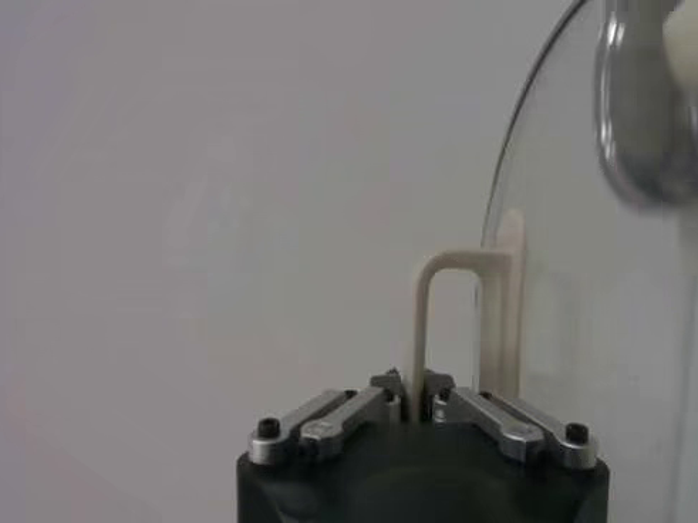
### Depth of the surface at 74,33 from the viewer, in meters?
0.617 meters

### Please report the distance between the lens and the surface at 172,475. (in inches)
22.2 inches

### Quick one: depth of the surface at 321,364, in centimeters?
55.1 centimeters

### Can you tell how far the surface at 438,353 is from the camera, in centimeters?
53.7 centimeters

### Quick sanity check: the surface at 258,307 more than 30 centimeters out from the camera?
yep

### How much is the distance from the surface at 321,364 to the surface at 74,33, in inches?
20.4 inches

